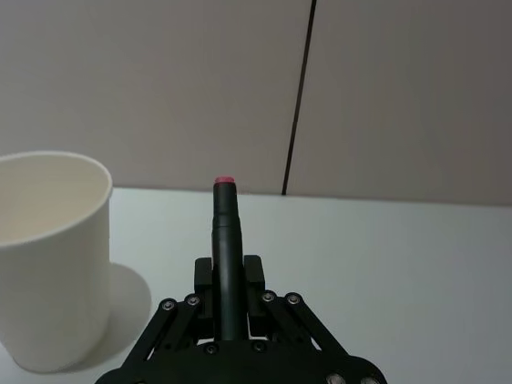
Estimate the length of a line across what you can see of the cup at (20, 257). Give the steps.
Physical span ≈ 12.9 cm
Edge pixels: (20, 154), (20, 365)
Span in pixels = 365 - 154 = 211 px
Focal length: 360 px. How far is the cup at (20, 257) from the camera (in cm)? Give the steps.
Depth = focal length × physical span / span in pixels = 360 × 12.9 / 211 = 22.0 cm
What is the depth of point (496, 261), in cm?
30.9
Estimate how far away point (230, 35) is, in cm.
31.0
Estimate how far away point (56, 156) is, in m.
0.224
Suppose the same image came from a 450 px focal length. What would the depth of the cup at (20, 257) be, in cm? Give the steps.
Depth = focal length × physical span / span in pixels = 450 × 12.9 / 211 = 27.5 cm
